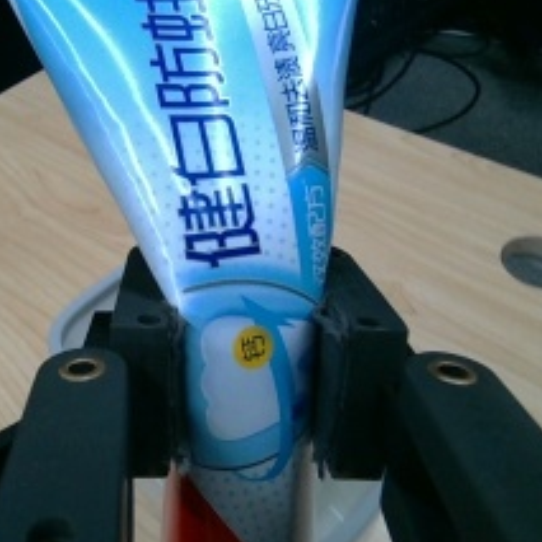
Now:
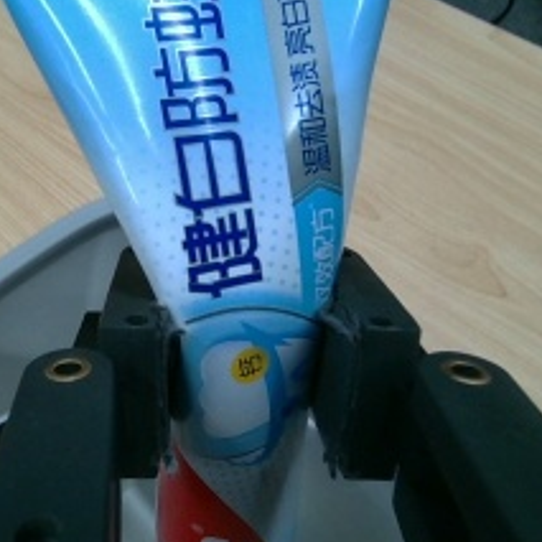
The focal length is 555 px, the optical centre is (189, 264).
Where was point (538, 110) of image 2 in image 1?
[436, 186]
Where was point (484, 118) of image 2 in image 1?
[398, 195]
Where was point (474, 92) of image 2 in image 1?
[391, 178]
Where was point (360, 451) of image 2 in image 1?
on the gripper
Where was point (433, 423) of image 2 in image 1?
on the gripper
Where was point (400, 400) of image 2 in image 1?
on the gripper
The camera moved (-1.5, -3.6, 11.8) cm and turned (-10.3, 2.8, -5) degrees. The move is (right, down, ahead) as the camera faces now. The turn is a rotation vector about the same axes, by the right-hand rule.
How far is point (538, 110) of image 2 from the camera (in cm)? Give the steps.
Match in image 1: (436, 186)
Lens distortion: small
Corrected for the turn = (436, 186) rotated by (10.3, -2.8, 5) degrees = (423, 105)
Disparity in x = 423 - 538 = -115 px
Pixels from centre = 423 - 189 = 234 px
Depth = (focal length · move right - pixels from centre · move ahead) / disparity = (555 · (-1.5) - 234 · 11.8) / (-115) = (-832.5 - 2761.2) / (-115) = -3593.7 / (-115) = 31.2 cm
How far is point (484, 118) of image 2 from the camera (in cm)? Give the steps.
Match in image 1: (398, 195)
Lens distortion: small
Corrected for the turn = (398, 195) rotated by (10.3, -2.8, 5) degrees = (384, 111)
Disparity in x = 384 - 484 = -100 px
Pixels from centre = 384 - 189 = 195 px
Depth = (focal length · move right - pixels from centre · move ahead) / disparity = (555 · (-1.5) - 195 · 11.8) / (-100) = (-832.5 - 2301) / (-100) = -3133.5 / (-100) = 31.3 cm
